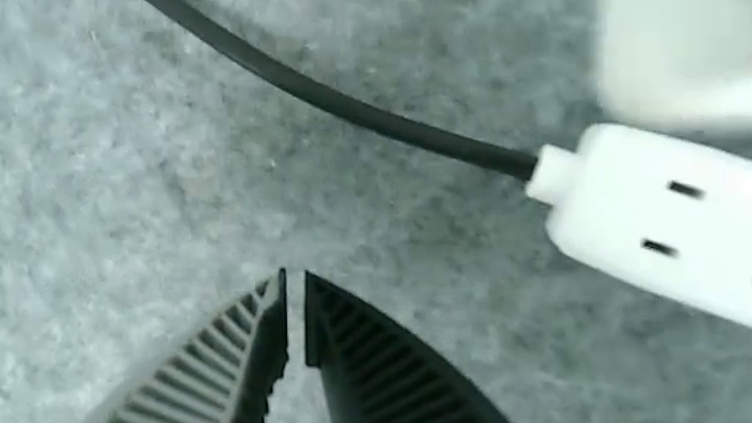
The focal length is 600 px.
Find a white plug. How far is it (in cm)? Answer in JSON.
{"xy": [684, 219], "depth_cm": 11.5}
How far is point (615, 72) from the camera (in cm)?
13.4
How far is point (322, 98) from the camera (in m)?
0.148
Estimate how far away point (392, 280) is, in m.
0.148
